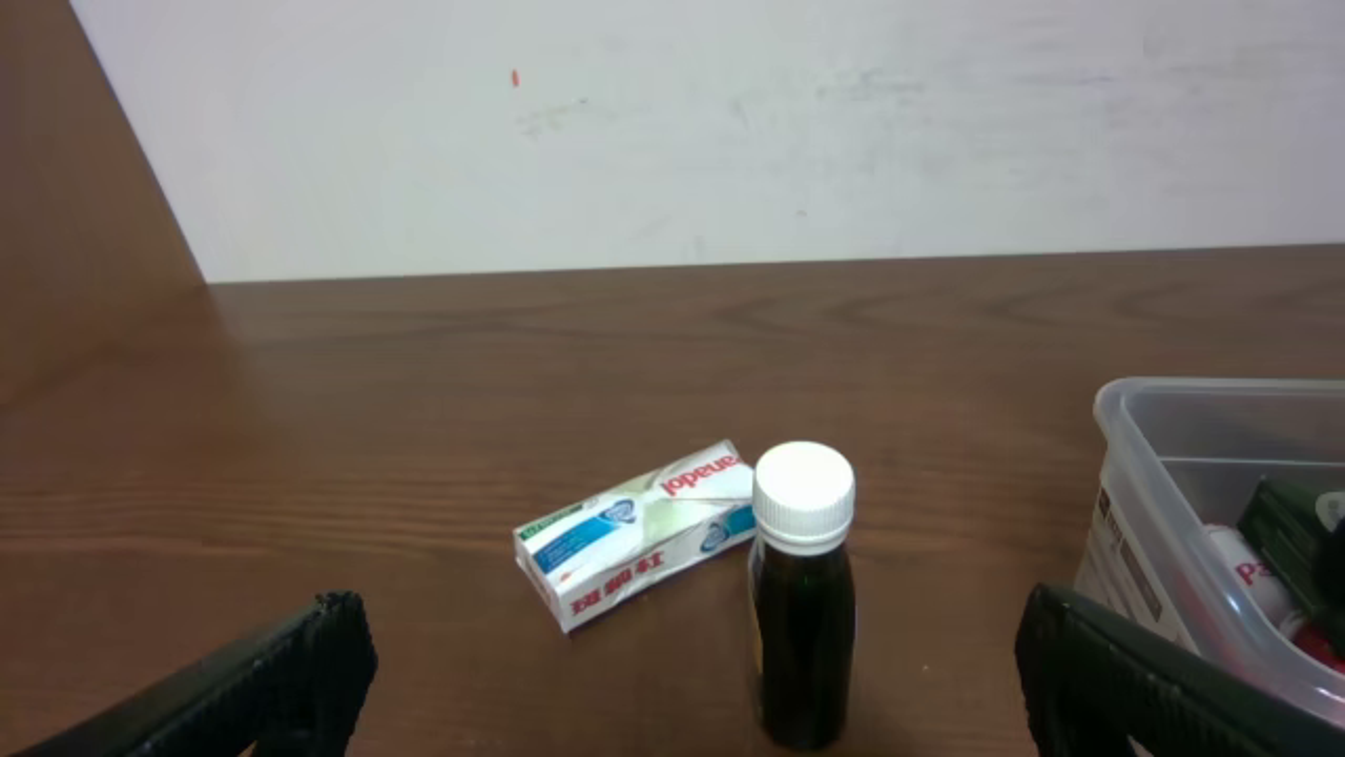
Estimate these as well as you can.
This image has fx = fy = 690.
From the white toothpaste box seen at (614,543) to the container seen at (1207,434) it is 23.0 centimeters.
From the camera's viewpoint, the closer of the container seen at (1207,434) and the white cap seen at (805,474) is the white cap.
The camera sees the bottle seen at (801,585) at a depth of 20.0 centimeters.
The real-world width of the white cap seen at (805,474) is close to 2.7 centimeters.
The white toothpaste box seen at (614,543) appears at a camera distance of 28.9 centimeters.
